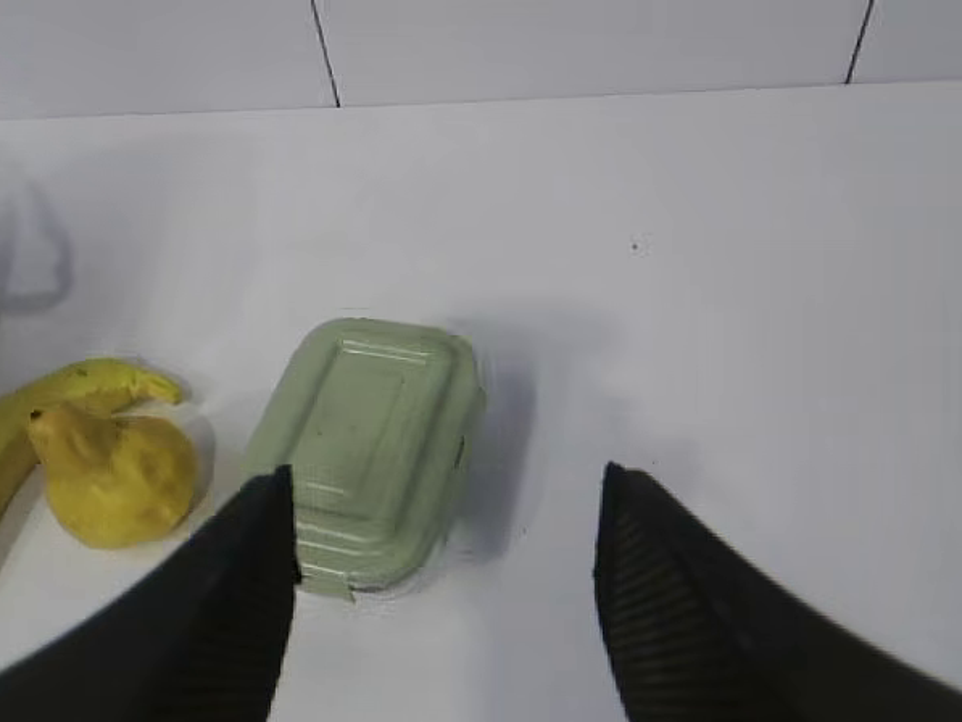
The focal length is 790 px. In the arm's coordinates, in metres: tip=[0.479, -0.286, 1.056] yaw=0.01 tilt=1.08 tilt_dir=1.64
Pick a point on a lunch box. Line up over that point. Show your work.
Lunch box: at (369, 443)
Where the gripper would land: below the image
Offset right in the image ~ -0.054 m
Offset up in the image ~ 0.144 m
Image right, in the arm's axes = (cos(yaw), sin(yaw)) = (cos(0.01), sin(0.01)) = (1.000, 0.010)
Image up, in the arm's axes = (-sin(yaw), cos(yaw)) = (-0.010, 1.000)
Move = offset right * image right + offset up * image up = -0.054 * (1.000, 0.010) + 0.144 * (-0.010, 1.000) = (-0.055, 0.143) m
Goal = tip + move = (0.479, -0.286) + (-0.055, 0.143) = (0.424, -0.143) m
Length of the move = sqrt((-0.055)**2 + 0.143**2) = 0.153 m
Lined up to begin with (within 0.02 m)? 0.153 >= 0.02, so no
